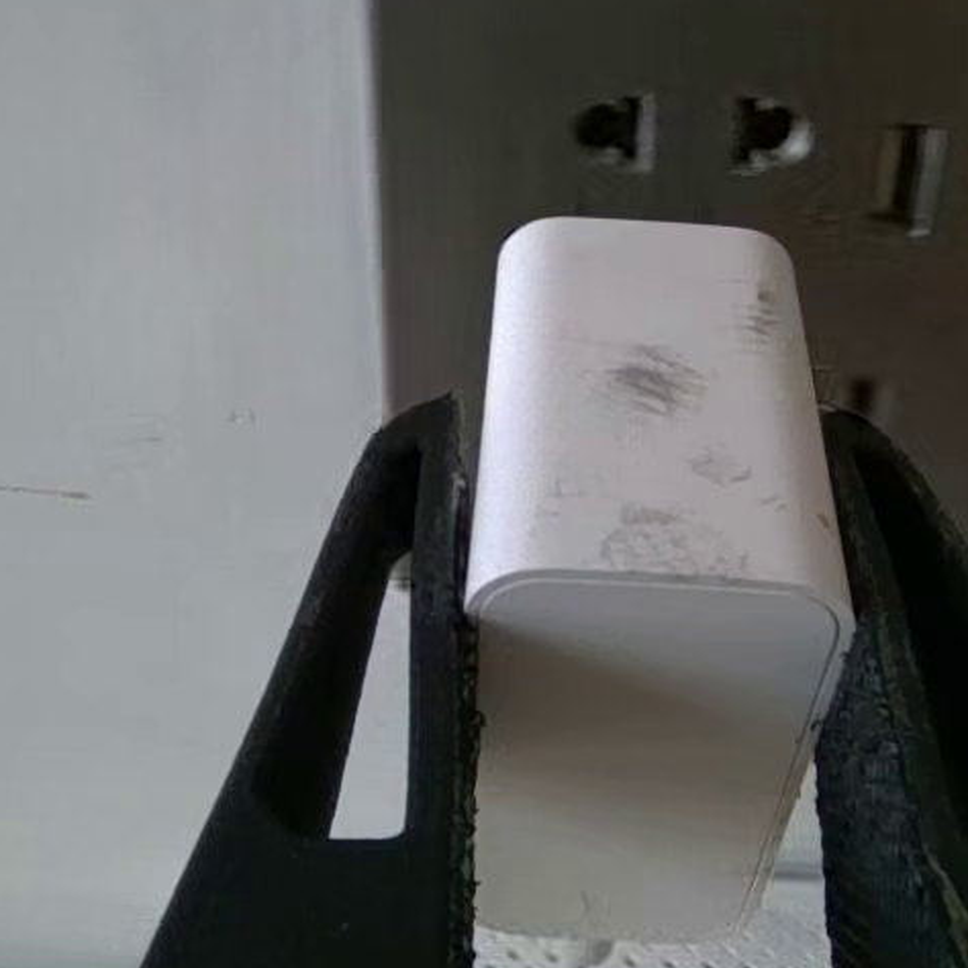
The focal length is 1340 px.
The width of the adapter at (638, 644) is 2.7 centimeters.
Taking depth into account, the dark grey wall socket at (781, 52) and the adapter at (638, 644) are 7.3 centimeters apart.
The true length of the adapter at (638, 644), not its pixel size, is 6.7 centimeters.
